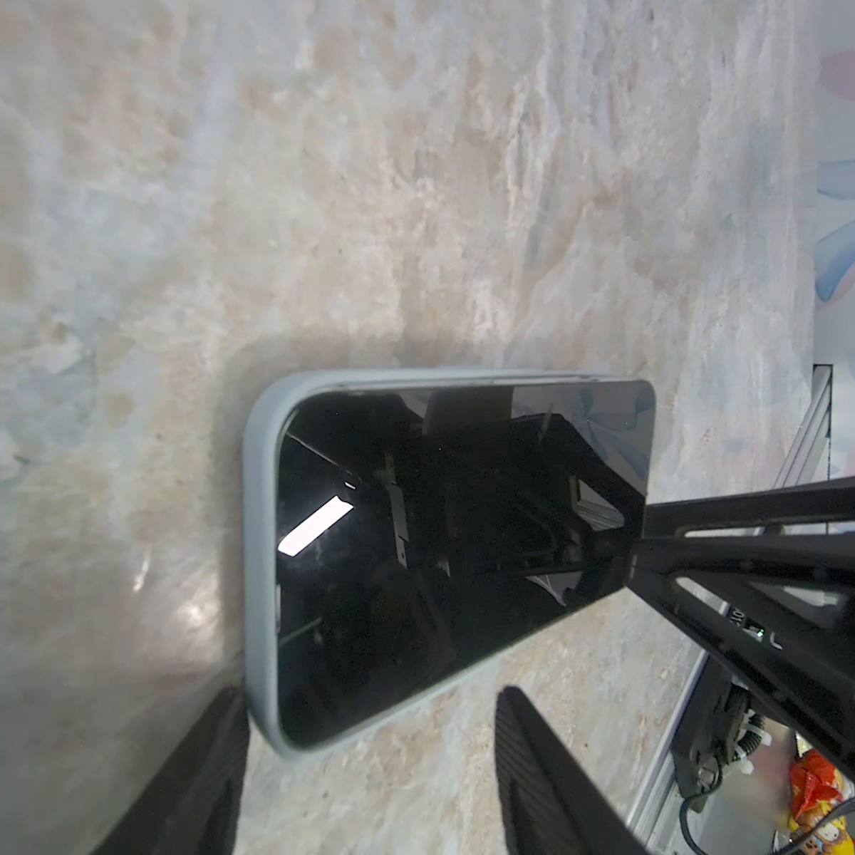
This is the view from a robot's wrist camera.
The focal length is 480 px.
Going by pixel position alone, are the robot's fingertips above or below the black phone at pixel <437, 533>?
below
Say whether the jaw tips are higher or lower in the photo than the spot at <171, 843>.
higher
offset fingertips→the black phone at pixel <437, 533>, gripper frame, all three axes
17 mm to the right, 21 mm up, 26 mm forward
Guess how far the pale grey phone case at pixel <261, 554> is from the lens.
86 mm
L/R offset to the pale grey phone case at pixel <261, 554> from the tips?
18 mm to the left
